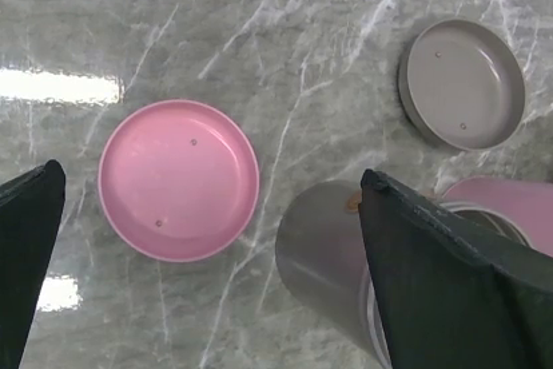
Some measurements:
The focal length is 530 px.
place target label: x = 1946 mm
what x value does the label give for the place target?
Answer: the label gives an x value of 1946 mm.
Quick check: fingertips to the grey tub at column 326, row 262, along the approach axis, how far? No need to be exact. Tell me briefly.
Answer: Close to 57 millimeters.
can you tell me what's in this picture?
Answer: a gripper's dark fingers are over a grey marbled surface with a pink round dish, a grey round dish, and grey and pink cylindrical containers.
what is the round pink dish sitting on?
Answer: the round pink dish is on a grey marbled surface.
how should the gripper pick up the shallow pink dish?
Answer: grip it gently by the rim
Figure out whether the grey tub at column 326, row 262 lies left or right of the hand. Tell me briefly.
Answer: Right, I think.
